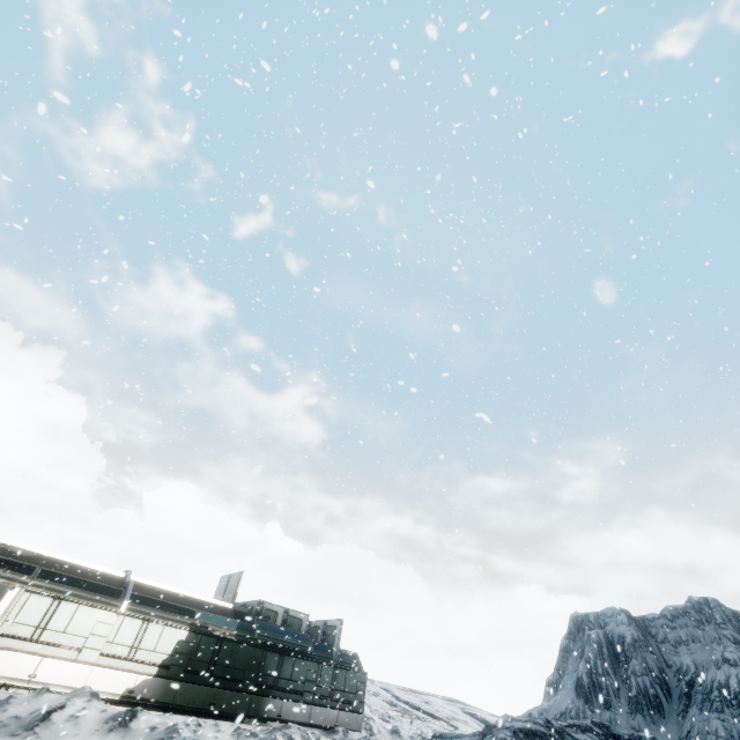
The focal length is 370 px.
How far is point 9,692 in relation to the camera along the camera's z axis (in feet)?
42.8

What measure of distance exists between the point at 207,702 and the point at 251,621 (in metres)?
4.65

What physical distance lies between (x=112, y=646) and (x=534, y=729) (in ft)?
54.8

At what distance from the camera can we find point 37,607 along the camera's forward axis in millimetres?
14438

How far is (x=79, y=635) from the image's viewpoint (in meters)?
14.9

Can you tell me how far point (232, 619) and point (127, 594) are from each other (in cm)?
559

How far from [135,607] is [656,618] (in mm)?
37060

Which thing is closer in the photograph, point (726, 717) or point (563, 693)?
point (726, 717)

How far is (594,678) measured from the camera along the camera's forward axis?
26.5 m

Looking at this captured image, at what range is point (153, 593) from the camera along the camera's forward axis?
62.0 feet

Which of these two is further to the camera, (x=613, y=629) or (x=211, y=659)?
(x=613, y=629)

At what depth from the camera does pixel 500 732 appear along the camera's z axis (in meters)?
12.6

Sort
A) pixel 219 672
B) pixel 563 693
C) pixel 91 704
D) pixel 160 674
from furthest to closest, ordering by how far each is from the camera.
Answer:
pixel 563 693
pixel 219 672
pixel 160 674
pixel 91 704

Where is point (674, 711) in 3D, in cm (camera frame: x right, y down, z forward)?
(1903, 2134, 2311)

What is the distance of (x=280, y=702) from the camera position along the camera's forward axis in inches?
725

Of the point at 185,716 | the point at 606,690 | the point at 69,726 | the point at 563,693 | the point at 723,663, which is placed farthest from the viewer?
the point at 563,693

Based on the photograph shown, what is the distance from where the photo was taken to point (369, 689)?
3950 cm

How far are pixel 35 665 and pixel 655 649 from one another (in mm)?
37347

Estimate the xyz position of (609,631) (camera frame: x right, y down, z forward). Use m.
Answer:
(18.89, 20.62, 29.12)

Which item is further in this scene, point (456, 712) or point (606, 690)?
point (456, 712)

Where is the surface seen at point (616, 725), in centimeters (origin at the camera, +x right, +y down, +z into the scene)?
(1582, 2279, 2372)

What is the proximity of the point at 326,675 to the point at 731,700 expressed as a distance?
22139mm

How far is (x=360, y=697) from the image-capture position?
831 inches
